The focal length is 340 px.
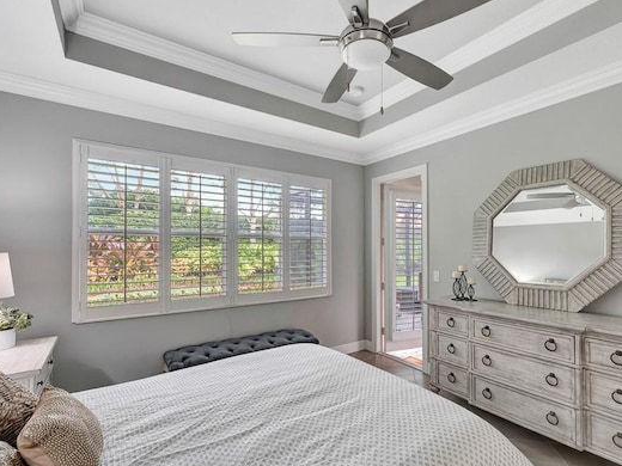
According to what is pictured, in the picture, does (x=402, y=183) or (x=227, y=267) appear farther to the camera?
(x=402, y=183)

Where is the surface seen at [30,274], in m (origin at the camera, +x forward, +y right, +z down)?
(2.77, -2.09, 0.31)

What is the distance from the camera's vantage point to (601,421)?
1.91m

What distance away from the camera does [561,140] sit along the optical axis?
2.52 metres

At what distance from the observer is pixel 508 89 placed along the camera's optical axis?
2.53m

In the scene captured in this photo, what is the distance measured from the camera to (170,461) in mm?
1183

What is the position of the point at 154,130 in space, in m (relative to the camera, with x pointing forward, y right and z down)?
(3.24, -1.39, -0.92)

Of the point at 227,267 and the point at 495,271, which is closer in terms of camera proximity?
the point at 495,271

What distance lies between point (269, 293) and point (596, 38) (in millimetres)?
3342

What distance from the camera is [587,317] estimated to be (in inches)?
85.9

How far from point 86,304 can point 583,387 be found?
3.60m

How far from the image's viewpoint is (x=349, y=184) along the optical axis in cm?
445

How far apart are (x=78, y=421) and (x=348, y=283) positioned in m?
3.47

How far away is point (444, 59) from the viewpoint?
2638 millimetres

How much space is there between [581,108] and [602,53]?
1.50ft

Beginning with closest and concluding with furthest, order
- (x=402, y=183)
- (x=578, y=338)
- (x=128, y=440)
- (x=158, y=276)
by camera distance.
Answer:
(x=128, y=440) < (x=578, y=338) < (x=158, y=276) < (x=402, y=183)

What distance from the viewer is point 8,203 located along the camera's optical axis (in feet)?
8.91

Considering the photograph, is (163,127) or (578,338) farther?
(163,127)

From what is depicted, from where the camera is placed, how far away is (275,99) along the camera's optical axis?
3.23m

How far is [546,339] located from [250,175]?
2.96 meters

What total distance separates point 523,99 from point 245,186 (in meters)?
2.67

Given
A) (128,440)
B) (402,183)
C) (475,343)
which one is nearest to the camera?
(128,440)

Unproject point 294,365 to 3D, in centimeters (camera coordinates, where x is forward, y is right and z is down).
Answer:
(201, -9, 77)
